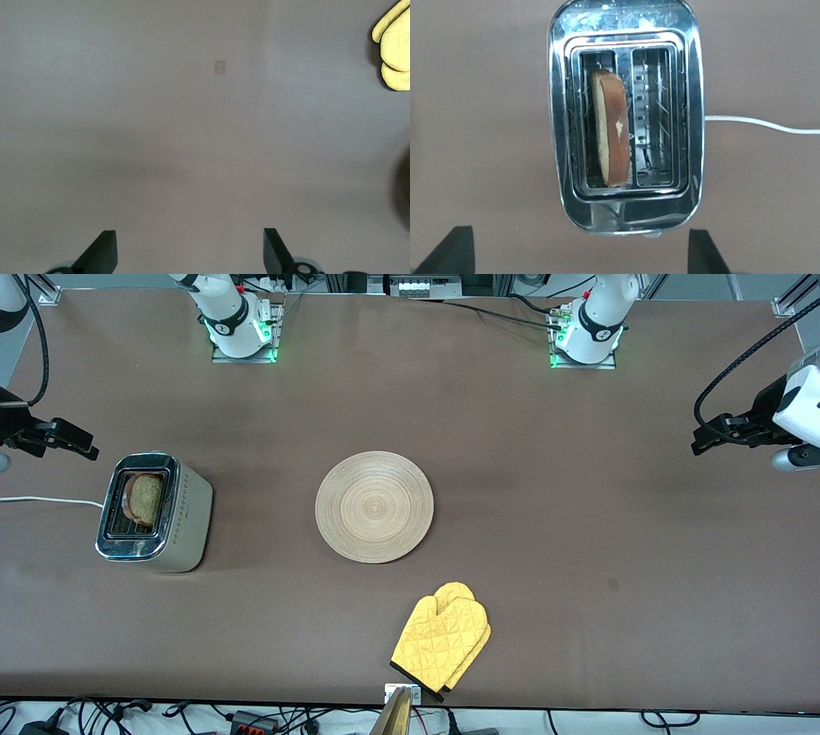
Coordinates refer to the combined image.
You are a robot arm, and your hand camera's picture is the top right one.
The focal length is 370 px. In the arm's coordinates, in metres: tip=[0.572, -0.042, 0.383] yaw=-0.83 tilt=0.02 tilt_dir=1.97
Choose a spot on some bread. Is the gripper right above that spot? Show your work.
Bread: pixel (613, 128)
Going straight down, the gripper lands at: (600, 148)
Error right in the picture: about 0.012 m
Error up in the picture: about 0.024 m
Picture right, in the arm's axes = (cos(yaw), sin(yaw)) = (cos(-0.83), sin(-0.83)) = (0.675, -0.738)
Picture up, in the arm's axes = (-sin(yaw), cos(yaw)) = (0.738, 0.675)
Move = error right * picture right + error up * picture up = 0.012 * (0.675, -0.738) + 0.024 * (0.738, 0.675) = (0.026, 0.007) m
Goal = tip + move = (0.572, -0.042) + (0.026, 0.007) = (0.598, -0.035) m
Distance to move = sqrt(0.026^2 + 0.007^2) = 0.027 m
Lined up (within 0.02 m)? 0.027 >= 0.02, so no
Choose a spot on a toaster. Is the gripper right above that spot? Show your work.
Toaster: pixel (626, 114)
Going straight down, the gripper lands at: (600, 148)
Error right in the picture: about 0.024 m
Error up in the picture: about 0.035 m
Picture right, in the arm's axes = (cos(yaw), sin(yaw)) = (cos(-0.83), sin(-0.83)) = (0.675, -0.738)
Picture up, in the arm's axes = (-sin(yaw), cos(yaw)) = (0.738, 0.675)
Move = error right * picture right + error up * picture up = 0.024 * (0.675, -0.738) + 0.035 * (0.738, 0.675) = (0.042, 0.006) m
Goal = tip + move = (0.572, -0.042) + (0.042, 0.006) = (0.614, -0.036) m
Distance to move = sqrt(0.042^2 + 0.006^2) = 0.042 m
Lined up (within 0.02 m)? 0.042 >= 0.02, so no
